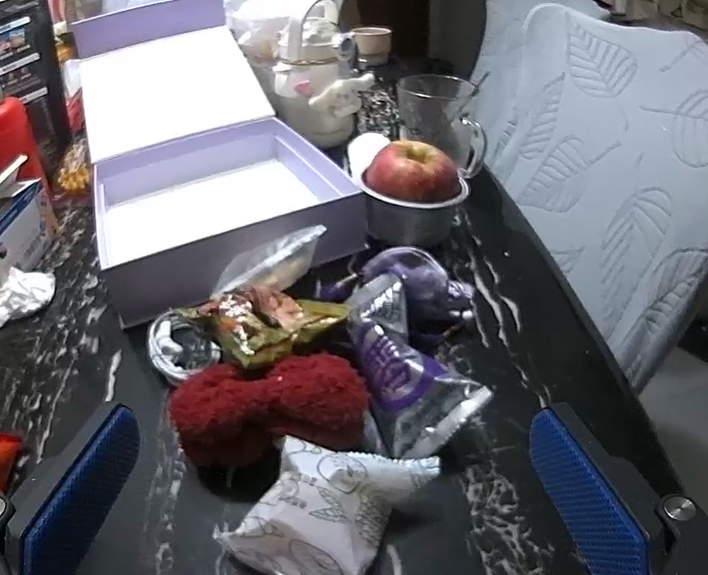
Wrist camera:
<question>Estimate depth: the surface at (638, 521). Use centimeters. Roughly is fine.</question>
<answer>Roughly 7 centimeters.</answer>
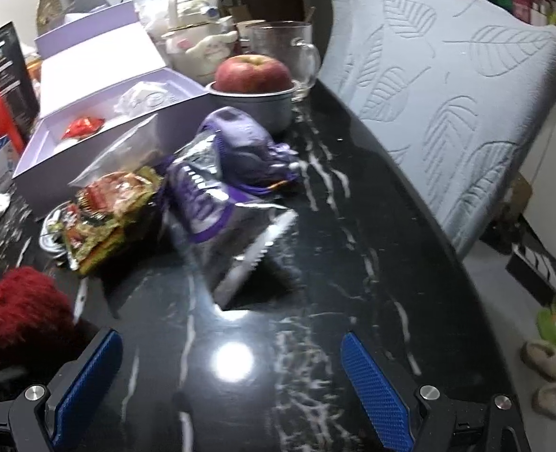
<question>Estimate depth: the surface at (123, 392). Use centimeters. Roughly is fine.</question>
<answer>Roughly 12 centimeters.</answer>
